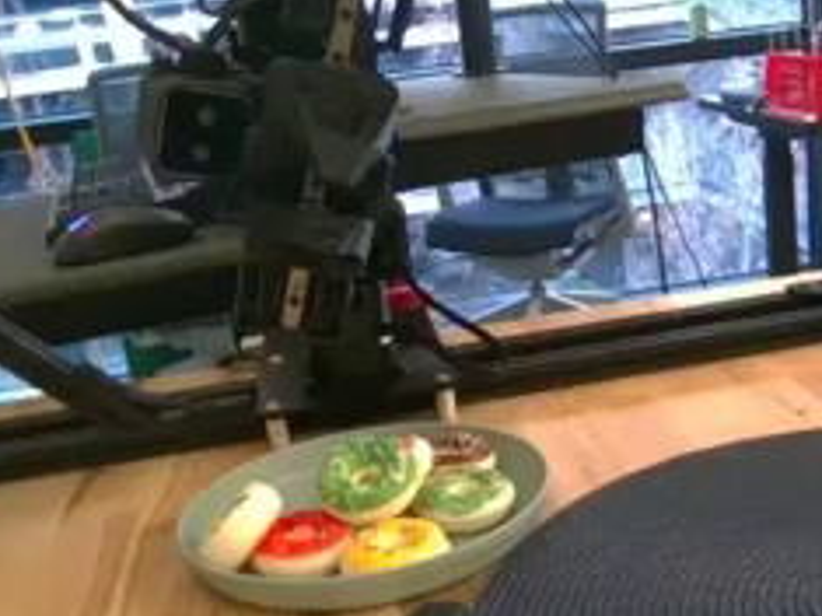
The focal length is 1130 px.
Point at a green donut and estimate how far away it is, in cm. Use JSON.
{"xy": [372, 470], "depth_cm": 55.2}
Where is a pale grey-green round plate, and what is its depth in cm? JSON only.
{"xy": [316, 593], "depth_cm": 49.5}
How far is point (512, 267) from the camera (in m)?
3.05
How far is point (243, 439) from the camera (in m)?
0.72
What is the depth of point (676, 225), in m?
3.36
